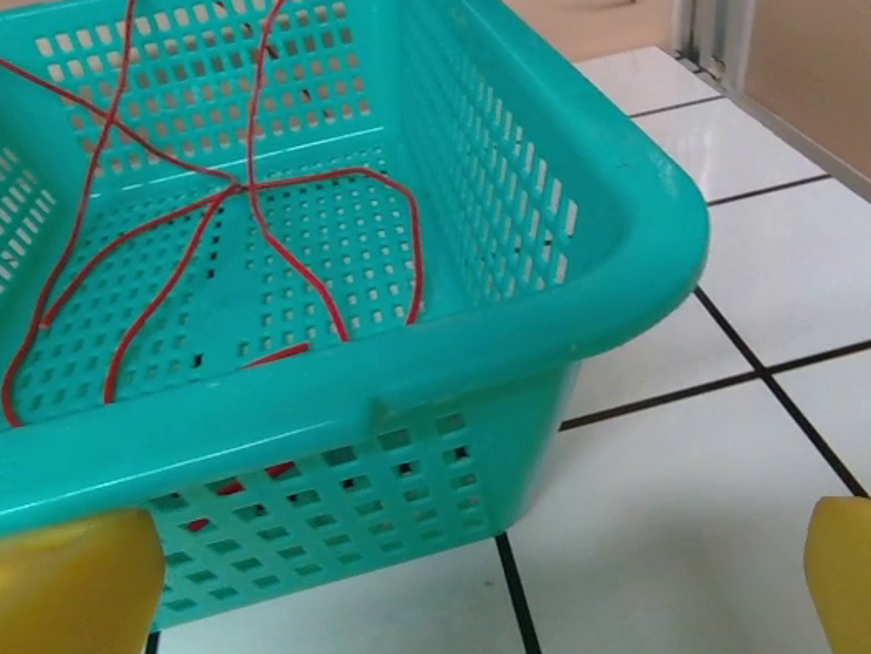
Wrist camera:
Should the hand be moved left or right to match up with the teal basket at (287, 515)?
Left
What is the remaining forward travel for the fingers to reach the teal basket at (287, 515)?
About 0.034m
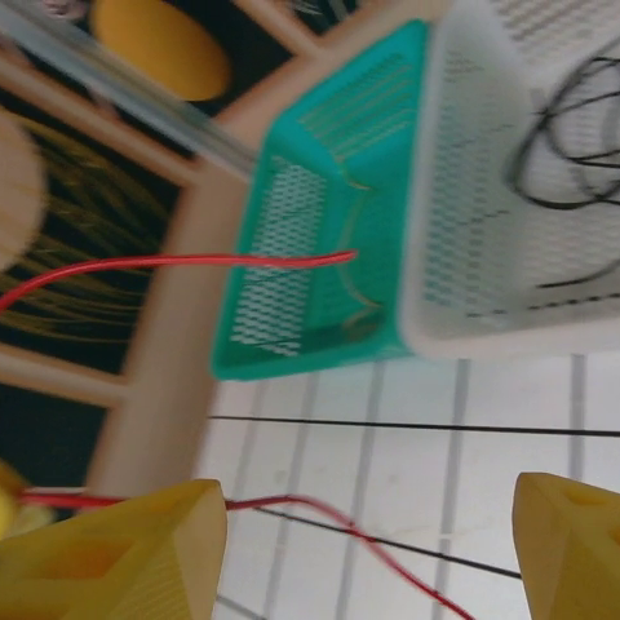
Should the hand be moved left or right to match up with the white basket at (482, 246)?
Right
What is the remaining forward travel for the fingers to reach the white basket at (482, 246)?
About 0.335m
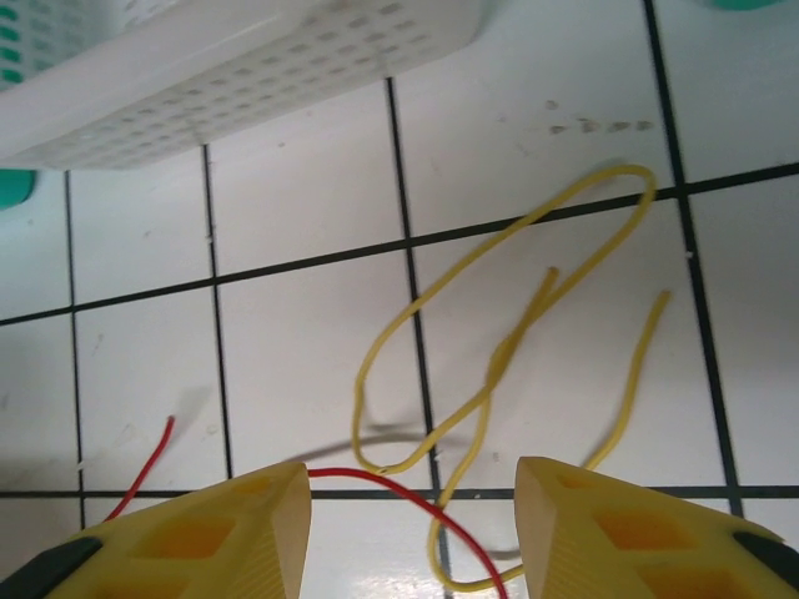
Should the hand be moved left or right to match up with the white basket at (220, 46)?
Left
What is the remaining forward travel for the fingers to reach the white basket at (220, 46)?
About 0.058m
